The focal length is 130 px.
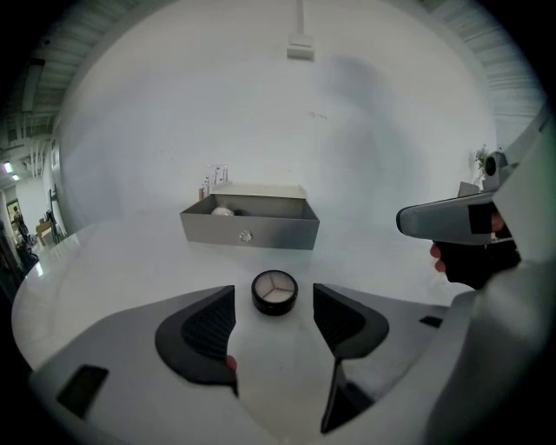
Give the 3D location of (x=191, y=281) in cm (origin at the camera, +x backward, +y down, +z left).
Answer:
(-14.9, 7.8, 11.5)

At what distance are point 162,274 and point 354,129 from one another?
0.601 meters

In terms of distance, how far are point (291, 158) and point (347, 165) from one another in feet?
0.625

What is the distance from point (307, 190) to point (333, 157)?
0.137m

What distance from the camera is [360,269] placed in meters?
0.187

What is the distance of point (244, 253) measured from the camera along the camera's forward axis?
209mm

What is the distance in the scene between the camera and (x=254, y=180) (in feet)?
1.379

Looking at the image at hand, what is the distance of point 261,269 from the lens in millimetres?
181

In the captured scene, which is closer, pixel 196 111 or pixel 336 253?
pixel 336 253

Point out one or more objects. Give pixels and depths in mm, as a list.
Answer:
- compact [274,293]: 121 mm

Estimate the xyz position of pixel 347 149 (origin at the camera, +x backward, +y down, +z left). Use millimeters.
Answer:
(-368, -240, -231)

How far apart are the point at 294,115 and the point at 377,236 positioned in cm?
43.0

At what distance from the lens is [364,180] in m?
0.400

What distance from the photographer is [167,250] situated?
0.195m

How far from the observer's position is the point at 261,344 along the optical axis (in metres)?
0.095

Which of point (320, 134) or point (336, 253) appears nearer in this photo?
point (336, 253)

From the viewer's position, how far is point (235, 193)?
308mm

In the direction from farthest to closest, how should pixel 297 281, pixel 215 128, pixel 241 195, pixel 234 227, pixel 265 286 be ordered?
pixel 215 128 > pixel 241 195 > pixel 234 227 > pixel 297 281 > pixel 265 286
